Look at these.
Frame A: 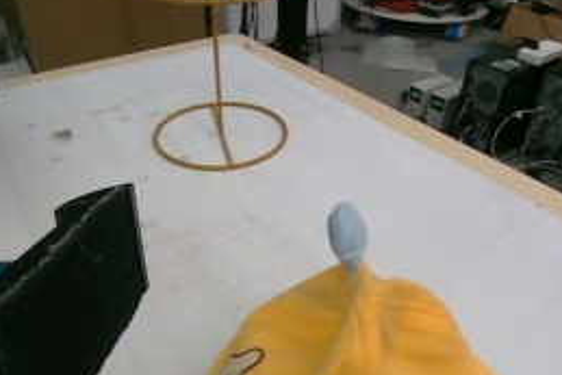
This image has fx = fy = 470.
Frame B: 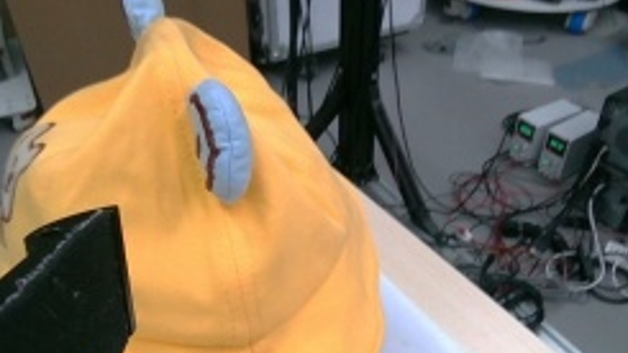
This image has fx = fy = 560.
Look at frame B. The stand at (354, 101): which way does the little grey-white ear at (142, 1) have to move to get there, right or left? right
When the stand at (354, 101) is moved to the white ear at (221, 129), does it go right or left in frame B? left
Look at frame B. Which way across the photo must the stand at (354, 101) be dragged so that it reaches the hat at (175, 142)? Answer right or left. left
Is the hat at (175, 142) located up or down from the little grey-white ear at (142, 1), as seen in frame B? down
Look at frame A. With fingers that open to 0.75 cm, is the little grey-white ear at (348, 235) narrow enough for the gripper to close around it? no
